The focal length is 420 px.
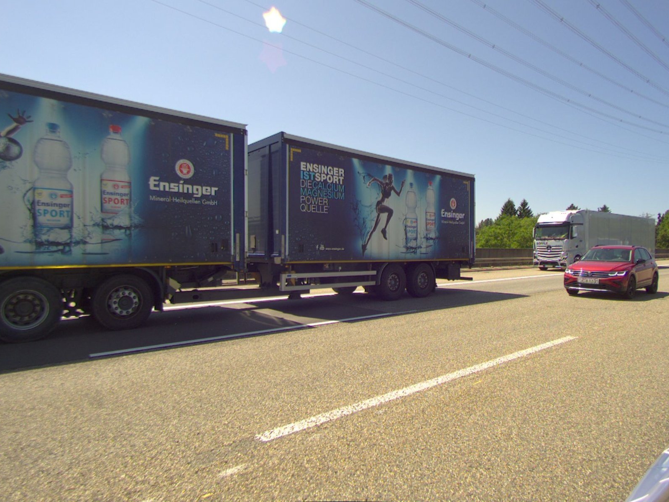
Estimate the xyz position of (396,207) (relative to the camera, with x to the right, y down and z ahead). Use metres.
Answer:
(1.73, -1.17, 11.59)

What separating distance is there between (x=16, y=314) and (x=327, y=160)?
22.0 ft

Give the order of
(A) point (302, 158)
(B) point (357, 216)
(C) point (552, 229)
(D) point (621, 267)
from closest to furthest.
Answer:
(A) point (302, 158)
(B) point (357, 216)
(D) point (621, 267)
(C) point (552, 229)

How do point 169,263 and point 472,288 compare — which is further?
point 472,288

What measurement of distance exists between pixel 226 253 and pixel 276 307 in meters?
2.25

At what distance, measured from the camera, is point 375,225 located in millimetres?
11096

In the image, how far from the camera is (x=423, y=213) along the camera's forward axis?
12.3 metres

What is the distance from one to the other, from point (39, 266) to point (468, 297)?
1044 centimetres

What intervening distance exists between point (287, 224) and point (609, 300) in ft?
30.7

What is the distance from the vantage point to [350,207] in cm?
1056

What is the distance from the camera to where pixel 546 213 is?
28123mm

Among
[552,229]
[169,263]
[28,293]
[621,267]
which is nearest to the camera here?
[28,293]

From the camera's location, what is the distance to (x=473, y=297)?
40.3 ft

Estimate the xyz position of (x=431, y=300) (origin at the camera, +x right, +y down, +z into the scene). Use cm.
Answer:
(278, 135, 1182)

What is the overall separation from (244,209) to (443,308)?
5182 millimetres

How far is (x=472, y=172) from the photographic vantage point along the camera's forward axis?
14053 millimetres

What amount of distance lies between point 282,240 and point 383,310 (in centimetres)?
282

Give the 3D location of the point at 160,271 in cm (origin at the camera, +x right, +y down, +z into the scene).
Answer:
(-333, 38, 807)

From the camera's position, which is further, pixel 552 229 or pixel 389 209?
pixel 552 229

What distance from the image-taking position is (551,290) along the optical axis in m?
14.5

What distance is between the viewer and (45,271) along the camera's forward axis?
7.19 metres

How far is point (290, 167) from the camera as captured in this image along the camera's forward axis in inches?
372
